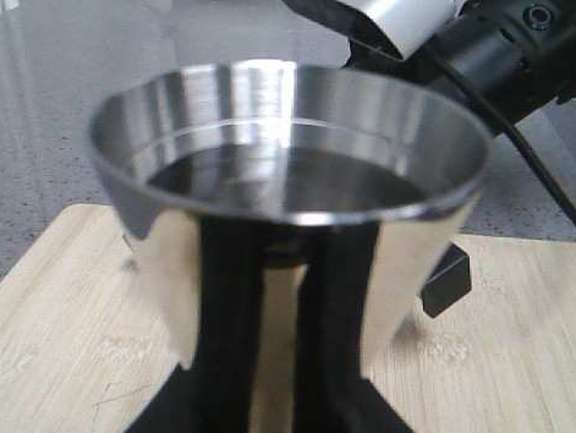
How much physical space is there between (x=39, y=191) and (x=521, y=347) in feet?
0.93

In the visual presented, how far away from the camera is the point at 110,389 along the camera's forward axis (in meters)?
0.21

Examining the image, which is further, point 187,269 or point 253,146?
point 253,146

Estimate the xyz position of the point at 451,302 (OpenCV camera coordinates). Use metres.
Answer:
(0.061, 0.032, 0.226)

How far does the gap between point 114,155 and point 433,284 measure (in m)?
0.15

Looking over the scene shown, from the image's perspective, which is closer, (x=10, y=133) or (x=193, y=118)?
(x=193, y=118)

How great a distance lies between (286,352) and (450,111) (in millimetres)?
46

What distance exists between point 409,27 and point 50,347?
17.4 centimetres

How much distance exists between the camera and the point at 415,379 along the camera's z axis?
22.2 centimetres

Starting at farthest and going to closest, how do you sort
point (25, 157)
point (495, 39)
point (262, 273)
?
point (25, 157) > point (495, 39) > point (262, 273)

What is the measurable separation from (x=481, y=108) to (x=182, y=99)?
19.5 cm

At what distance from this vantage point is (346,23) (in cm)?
21.0

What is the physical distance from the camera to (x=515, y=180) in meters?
0.40

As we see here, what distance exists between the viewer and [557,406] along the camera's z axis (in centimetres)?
21.3

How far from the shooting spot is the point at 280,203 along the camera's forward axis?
9.6 centimetres

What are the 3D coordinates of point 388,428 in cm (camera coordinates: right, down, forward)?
(1.3, 2.8, 8.2)

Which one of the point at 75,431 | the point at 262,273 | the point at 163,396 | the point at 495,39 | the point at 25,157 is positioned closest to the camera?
the point at 262,273

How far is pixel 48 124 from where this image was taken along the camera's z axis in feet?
1.50

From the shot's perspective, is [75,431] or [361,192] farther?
[75,431]

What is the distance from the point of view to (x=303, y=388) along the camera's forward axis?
0.07m

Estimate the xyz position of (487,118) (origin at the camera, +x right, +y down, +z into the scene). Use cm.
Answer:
(8.6, -4.2, 26.4)

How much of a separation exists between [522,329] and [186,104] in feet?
0.65

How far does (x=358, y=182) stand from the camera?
0.322 ft
